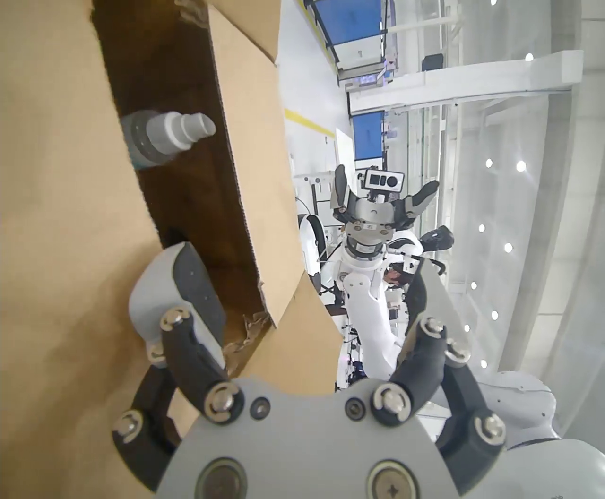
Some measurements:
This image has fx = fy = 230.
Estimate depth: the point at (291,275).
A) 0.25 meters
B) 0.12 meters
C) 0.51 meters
A)
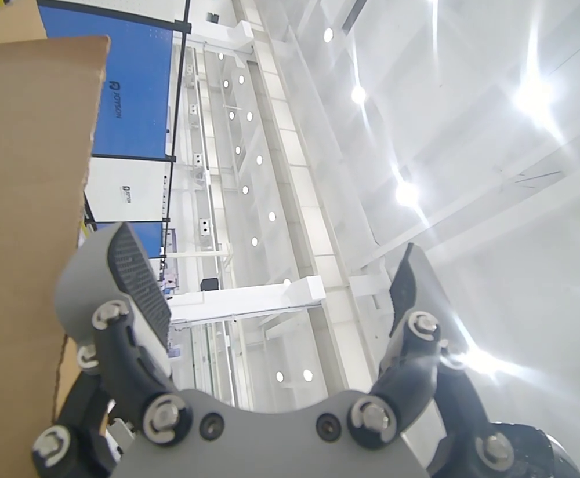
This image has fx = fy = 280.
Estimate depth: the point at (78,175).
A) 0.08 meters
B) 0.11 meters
B)
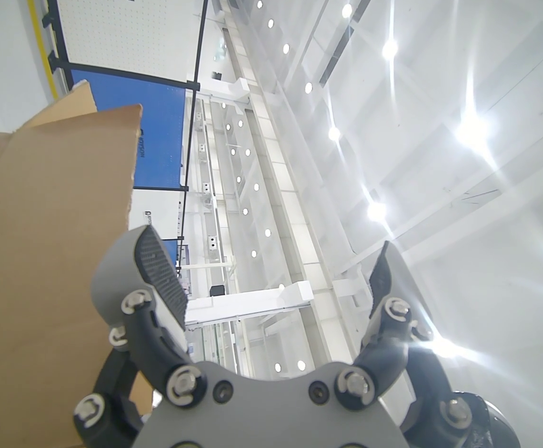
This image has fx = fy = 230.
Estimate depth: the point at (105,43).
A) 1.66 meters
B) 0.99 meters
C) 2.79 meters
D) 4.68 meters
A)
